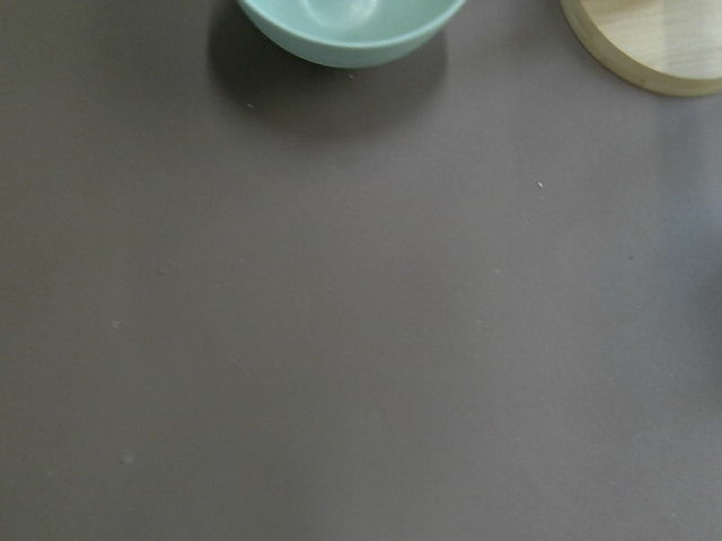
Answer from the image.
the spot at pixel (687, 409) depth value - 284 mm
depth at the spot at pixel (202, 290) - 268 mm
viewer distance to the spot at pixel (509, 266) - 285 mm
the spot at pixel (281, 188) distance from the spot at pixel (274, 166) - 13 mm
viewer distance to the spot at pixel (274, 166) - 280 mm
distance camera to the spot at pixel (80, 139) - 272 mm
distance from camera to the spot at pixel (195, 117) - 279 mm
